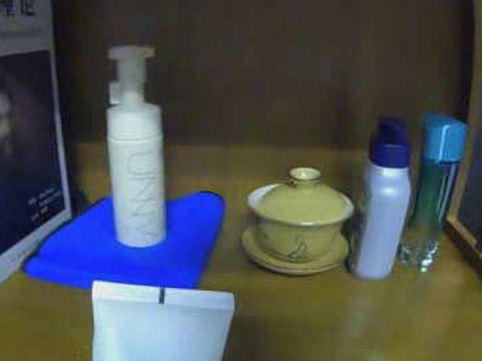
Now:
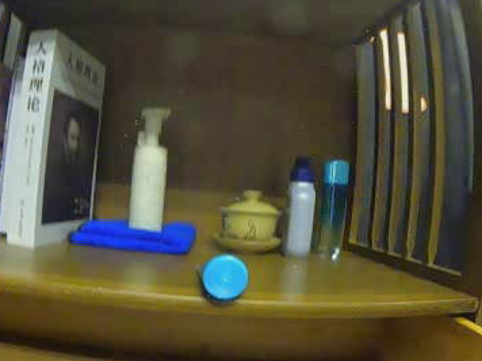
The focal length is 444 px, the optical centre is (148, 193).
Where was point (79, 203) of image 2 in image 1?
[39, 202]
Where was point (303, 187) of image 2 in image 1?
[390, 176]
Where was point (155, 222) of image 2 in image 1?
[151, 225]
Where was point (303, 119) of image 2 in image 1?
[389, 36]
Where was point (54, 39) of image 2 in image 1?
out of view
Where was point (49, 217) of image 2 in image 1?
out of view
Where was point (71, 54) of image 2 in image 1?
out of view
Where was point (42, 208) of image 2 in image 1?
out of view
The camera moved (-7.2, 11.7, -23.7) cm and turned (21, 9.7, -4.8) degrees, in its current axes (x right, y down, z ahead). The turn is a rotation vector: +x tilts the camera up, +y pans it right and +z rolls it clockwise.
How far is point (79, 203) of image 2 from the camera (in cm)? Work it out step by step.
In image 1: (39, 202)
Lens distortion: small
Corrected for the turn = (39, 202) rotated by (-21, -9.7, 4.8) degrees = (-66, 366)
Disparity in y = 366 - 203 = 163 px
Pixels from centre = 366 - 193 = 173 px
Depth = (focal length * move down - pixels from centre * move ahead) / disparity = (444 * 11.7 - 173 * (-23.7)) / 163 = (5194.8 - (-4100.1)) / 163 = 9294.9 / 163 = 57.0 cm
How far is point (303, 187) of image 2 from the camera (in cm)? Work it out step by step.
In image 1: (390, 176)
Lens distortion: too large to triangulate
Depth by eye ~ 52.2 cm
